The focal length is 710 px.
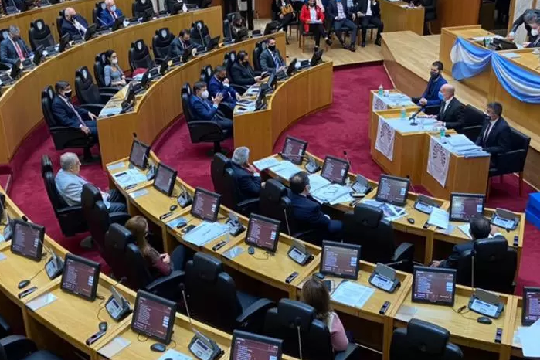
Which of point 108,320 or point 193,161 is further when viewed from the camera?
point 193,161

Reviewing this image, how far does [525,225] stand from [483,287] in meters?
2.71

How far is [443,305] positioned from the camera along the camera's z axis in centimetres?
556

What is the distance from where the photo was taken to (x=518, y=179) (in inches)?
387

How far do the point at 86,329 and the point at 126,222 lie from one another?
171 cm

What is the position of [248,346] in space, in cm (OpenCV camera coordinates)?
(-14, 109, 470)

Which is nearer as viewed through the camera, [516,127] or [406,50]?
[516,127]

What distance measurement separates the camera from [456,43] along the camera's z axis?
1251 cm

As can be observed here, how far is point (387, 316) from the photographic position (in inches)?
213

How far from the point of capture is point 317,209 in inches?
282

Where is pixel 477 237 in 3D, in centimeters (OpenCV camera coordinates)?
(189, 52, 643)

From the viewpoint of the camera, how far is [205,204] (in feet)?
23.0

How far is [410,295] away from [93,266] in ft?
8.21

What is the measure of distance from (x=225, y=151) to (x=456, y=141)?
3.65m

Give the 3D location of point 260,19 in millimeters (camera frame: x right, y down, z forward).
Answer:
(-263, -4598, 20228)

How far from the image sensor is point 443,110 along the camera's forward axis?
32.9ft

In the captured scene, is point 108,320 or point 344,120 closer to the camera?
point 108,320

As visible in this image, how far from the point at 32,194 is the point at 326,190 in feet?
13.2

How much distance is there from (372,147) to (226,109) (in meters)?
2.32

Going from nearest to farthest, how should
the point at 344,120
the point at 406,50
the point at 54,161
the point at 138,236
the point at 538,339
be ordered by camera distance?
the point at 538,339 < the point at 138,236 < the point at 54,161 < the point at 344,120 < the point at 406,50

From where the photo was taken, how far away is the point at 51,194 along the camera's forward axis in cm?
756

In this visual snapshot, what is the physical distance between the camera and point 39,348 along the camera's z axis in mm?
5810

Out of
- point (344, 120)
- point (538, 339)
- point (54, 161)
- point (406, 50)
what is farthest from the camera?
point (406, 50)
